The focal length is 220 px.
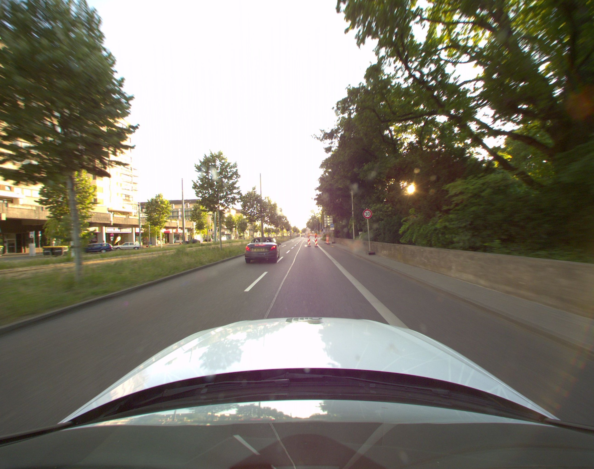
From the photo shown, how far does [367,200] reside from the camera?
57.2ft

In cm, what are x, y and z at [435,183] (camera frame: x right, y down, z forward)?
(597, -218, 988)

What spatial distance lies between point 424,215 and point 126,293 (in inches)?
432

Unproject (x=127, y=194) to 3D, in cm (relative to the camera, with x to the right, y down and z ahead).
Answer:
(-4844, -1058, 6181)

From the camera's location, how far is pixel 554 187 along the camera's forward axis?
6.11 m

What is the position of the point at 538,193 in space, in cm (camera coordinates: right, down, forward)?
(640, -105, 600)

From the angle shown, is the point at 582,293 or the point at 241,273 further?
the point at 241,273

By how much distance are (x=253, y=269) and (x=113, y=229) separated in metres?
49.3

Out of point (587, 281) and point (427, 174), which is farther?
point (427, 174)

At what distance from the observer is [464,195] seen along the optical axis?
7200 millimetres

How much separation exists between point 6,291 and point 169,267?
374 cm

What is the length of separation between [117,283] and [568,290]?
10.1 meters

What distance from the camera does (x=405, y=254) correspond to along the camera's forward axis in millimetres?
9771

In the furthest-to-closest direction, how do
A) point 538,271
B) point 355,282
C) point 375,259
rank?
point 375,259 > point 355,282 > point 538,271

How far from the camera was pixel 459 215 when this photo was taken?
7.50 meters

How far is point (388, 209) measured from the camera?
14.6m

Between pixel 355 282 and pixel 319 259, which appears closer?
pixel 355 282

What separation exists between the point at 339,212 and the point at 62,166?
31.0 meters

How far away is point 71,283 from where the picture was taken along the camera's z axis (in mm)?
6008

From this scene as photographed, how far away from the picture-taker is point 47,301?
14.9 ft

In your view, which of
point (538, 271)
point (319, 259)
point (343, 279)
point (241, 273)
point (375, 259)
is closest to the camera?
point (538, 271)

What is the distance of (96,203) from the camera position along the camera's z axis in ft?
56.8

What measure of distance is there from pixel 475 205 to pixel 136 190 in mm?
78510
